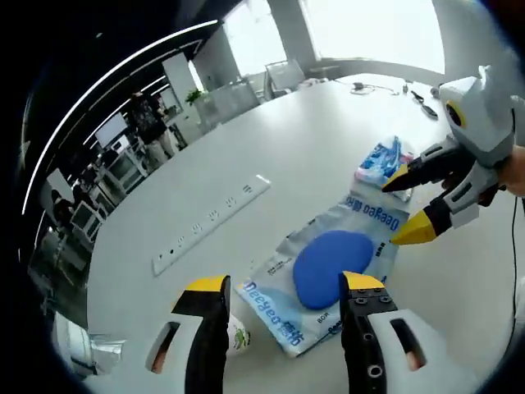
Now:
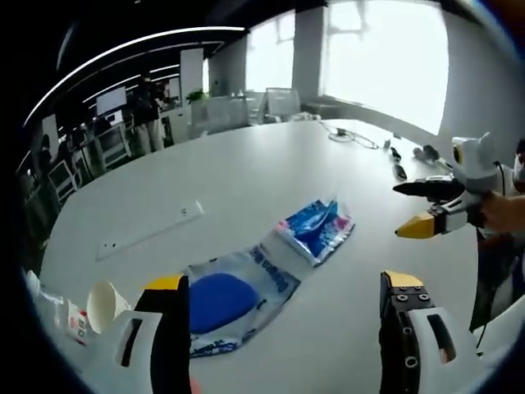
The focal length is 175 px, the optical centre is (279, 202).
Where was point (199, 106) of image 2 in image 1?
[203, 102]
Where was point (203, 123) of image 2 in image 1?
[213, 117]
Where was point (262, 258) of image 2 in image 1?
[360, 204]
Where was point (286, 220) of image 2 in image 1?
[360, 167]
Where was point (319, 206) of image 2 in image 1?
[382, 149]
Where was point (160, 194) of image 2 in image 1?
[208, 183]
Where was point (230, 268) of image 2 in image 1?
[333, 224]
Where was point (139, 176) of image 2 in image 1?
[173, 177]
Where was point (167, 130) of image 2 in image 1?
[178, 136]
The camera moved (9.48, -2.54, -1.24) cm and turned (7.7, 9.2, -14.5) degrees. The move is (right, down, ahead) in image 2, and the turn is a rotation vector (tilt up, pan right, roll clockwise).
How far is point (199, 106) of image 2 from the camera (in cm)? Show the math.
Match in image 1: (203, 102)
Lens distortion: too large to triangulate
Depth by eye ≈ 159.1 cm
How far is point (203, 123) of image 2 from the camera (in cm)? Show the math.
Match in image 1: (213, 117)
Lens distortion: too large to triangulate
Depth by eye ≈ 166.6 cm
